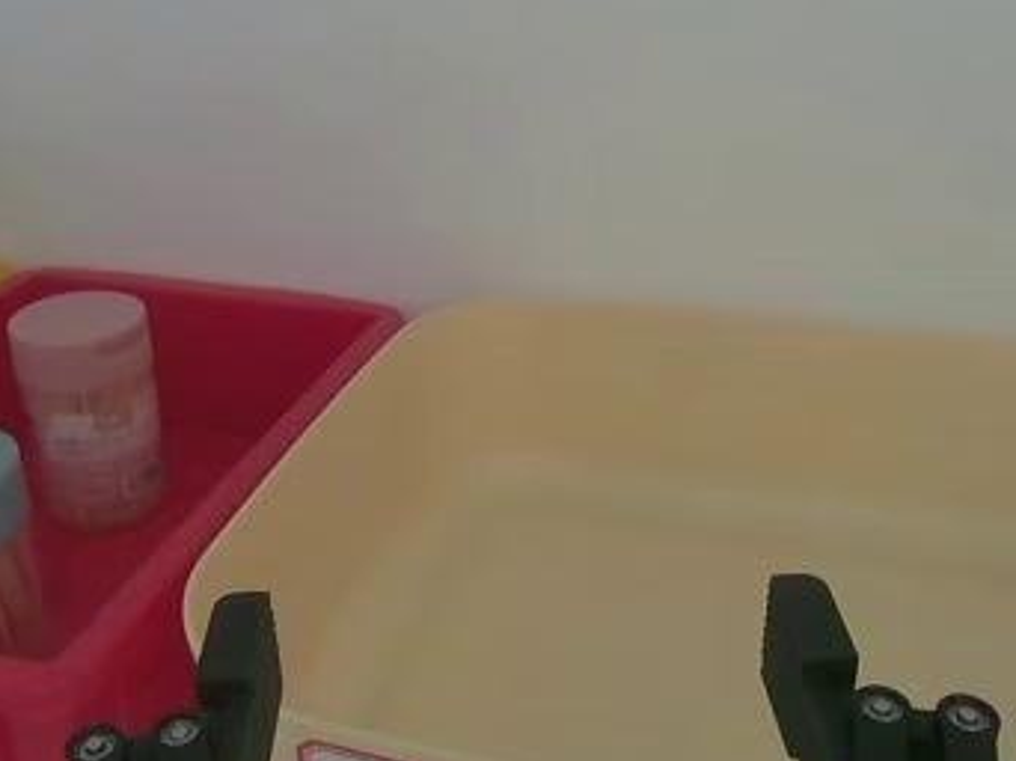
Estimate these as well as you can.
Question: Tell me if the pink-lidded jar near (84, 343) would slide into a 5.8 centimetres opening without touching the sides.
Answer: yes

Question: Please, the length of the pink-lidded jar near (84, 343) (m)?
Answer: around 0.090 metres

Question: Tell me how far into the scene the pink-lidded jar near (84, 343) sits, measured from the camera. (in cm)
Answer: Close to 41.5 centimetres.

